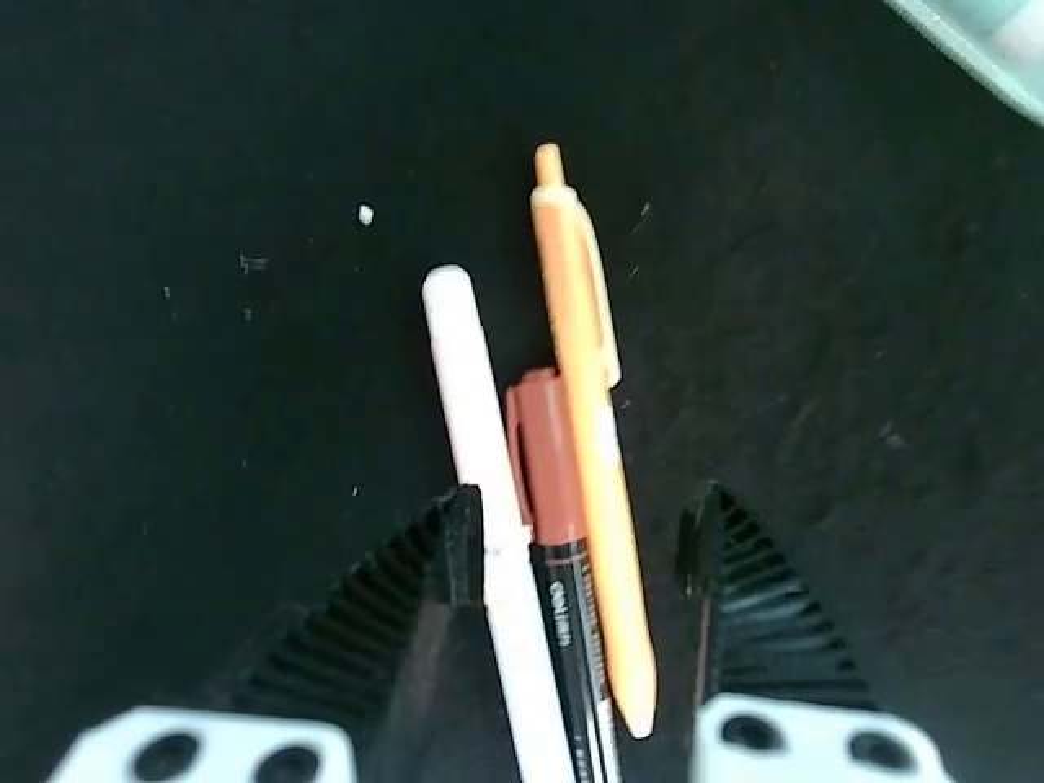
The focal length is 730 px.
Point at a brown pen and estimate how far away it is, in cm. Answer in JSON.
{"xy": [539, 416], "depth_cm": 18.1}
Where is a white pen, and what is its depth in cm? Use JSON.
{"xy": [468, 398], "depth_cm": 18.0}
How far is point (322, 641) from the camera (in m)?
0.095
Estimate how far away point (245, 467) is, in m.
0.175
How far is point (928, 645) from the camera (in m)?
0.217
